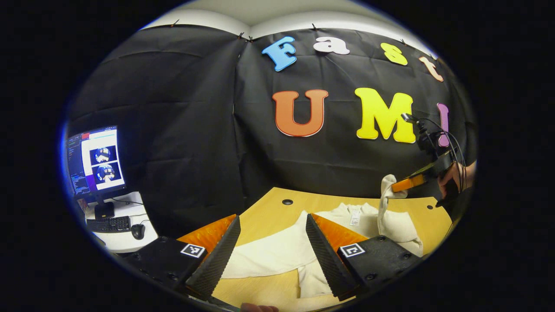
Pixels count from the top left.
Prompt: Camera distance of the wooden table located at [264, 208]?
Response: 54.0 cm.

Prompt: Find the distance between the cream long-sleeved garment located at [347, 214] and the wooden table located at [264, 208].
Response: 33.0 cm.

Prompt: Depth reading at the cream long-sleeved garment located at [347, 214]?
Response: 42.6 cm.

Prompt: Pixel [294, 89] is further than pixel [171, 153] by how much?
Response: 9.1 cm.

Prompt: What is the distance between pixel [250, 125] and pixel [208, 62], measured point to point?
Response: 57.2 cm.

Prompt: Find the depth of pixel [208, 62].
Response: 58.3 cm.

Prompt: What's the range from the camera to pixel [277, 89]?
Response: 71.4 cm.

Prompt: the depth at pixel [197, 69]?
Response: 55.7 cm.

